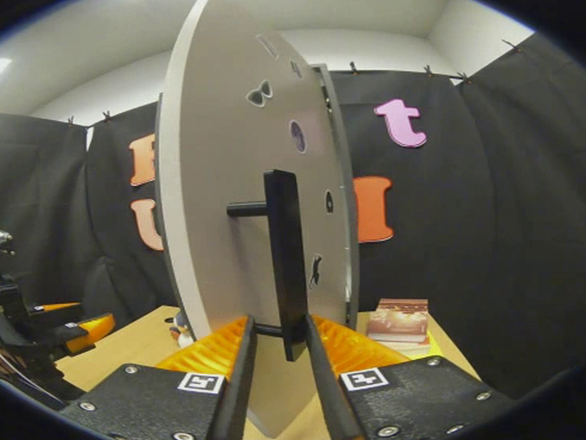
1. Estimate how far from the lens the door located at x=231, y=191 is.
Approx. 6 in
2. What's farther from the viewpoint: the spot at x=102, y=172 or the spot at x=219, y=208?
The spot at x=102, y=172
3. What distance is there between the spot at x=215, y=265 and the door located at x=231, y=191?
Approx. 2 in
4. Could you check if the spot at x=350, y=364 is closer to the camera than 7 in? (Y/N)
Y
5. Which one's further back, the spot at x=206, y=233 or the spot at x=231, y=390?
The spot at x=206, y=233
